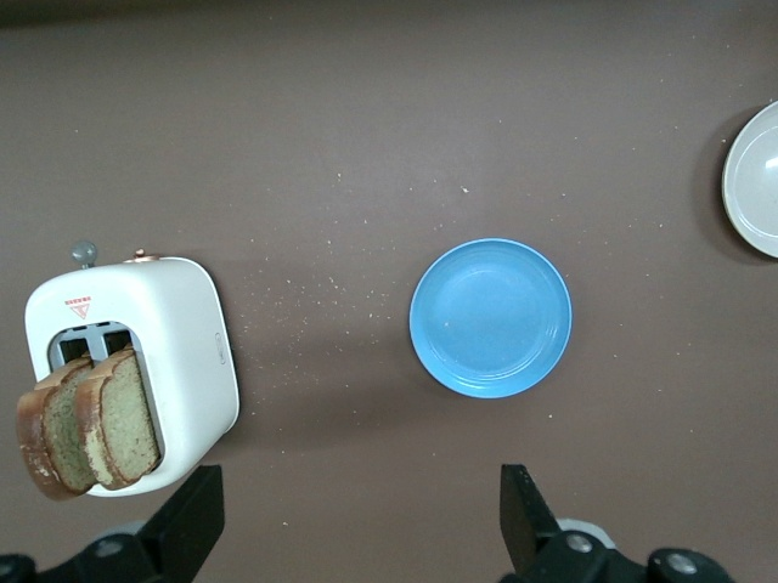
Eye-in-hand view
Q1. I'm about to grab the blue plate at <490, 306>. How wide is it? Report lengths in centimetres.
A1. I'd put it at 19.7 cm.

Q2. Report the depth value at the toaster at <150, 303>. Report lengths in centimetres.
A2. Depth: 43.4 cm.

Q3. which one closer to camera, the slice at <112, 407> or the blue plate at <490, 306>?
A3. That's the slice.

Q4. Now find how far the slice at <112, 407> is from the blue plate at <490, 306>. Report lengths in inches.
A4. approx 16.4 in

